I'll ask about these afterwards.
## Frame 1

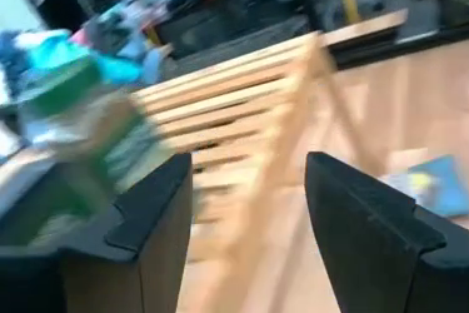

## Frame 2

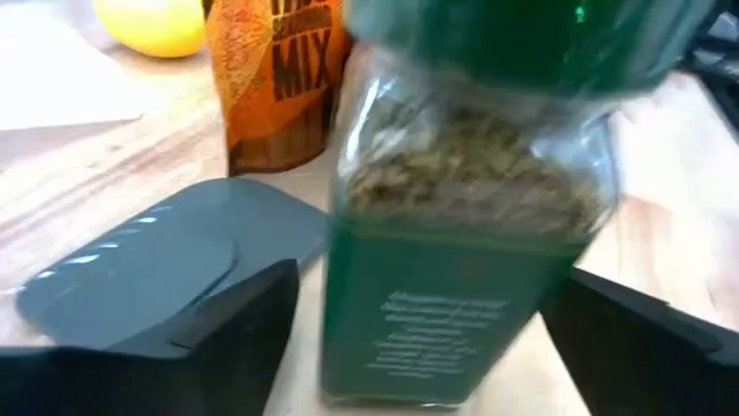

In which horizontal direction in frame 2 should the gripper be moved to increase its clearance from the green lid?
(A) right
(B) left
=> (B) left
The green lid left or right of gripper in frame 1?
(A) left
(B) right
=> (A) left
